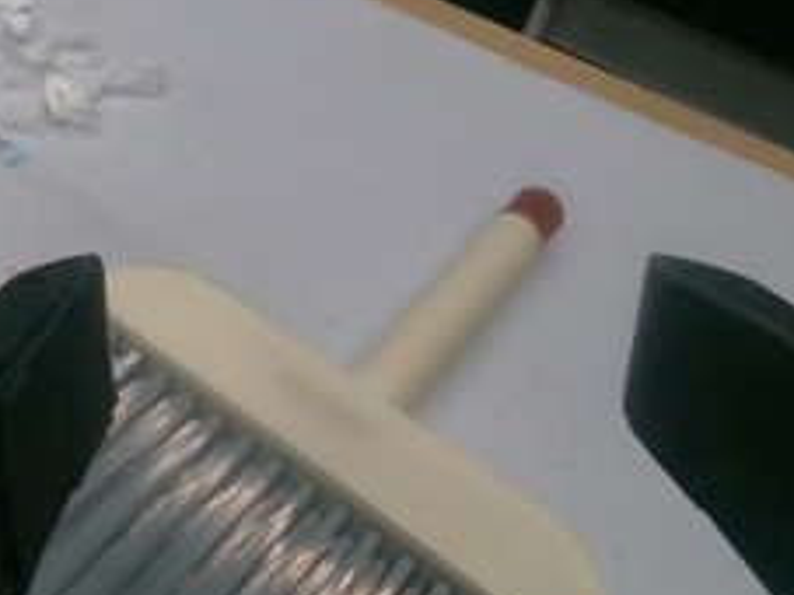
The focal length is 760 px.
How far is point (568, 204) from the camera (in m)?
0.344
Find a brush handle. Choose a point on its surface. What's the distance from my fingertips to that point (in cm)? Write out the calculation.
Where the fingertips would meet: pixel (370, 323), depth: about 11.2 cm
Brush handle: pixel (407, 362), depth: about 24.7 cm
Ahead = object depth - fingertip depth = 24.7 - 11.2 = 13.5 cm
Right of the fingertips: about 2.3 cm
Down from the fingertips: about 2.0 cm
Distance = sqrt(ahead^2 + right^2 + down^2) = sqrt(13.5^2 + 2.3^2 + 2.0^2) = 13.8 cm
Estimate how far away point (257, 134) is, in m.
0.330
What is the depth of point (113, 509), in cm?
18.9
